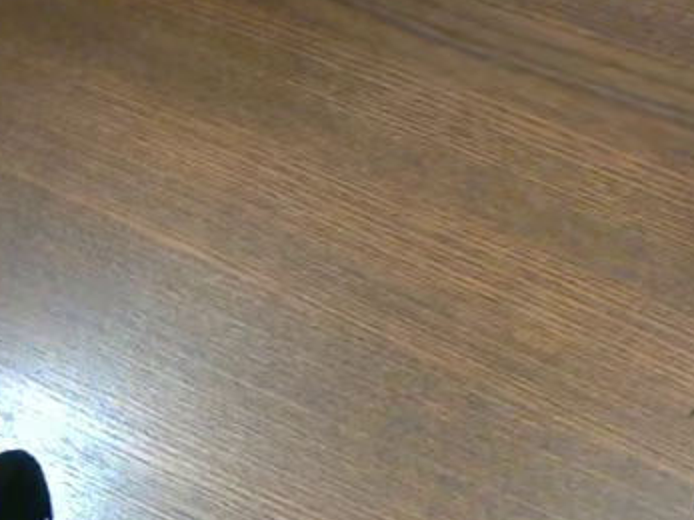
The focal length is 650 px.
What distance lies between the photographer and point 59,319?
259 mm

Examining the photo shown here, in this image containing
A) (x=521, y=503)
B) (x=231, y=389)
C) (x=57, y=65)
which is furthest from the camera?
(x=57, y=65)

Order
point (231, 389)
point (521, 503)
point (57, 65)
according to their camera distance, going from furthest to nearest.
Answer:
point (57, 65) > point (231, 389) > point (521, 503)

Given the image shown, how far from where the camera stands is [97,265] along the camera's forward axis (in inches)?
10.15

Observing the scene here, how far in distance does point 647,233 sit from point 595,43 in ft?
0.229

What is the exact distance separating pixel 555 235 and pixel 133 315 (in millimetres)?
159

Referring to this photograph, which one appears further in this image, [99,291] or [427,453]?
[99,291]

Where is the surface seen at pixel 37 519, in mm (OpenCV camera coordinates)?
(-44, 37, 96)

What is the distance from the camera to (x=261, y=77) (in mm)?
249

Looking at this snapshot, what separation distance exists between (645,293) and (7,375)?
0.792ft

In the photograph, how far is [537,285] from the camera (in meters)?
0.222

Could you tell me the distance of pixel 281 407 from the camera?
23.8cm

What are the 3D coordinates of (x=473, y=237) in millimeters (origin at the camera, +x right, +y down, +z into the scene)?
(45, -8, 228)

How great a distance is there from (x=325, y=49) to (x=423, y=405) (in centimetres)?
13.6

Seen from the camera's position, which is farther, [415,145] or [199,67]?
[199,67]

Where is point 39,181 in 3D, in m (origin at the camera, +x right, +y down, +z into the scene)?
(-0.122, -0.032, 0.266)

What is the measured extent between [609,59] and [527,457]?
0.142 meters

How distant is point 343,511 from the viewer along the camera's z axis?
0.231 m

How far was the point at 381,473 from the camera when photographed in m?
0.229

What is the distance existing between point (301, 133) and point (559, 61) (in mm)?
97

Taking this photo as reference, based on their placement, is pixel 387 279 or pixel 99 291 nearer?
pixel 387 279

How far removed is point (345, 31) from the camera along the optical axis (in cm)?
24.3

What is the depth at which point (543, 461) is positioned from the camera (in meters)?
0.217
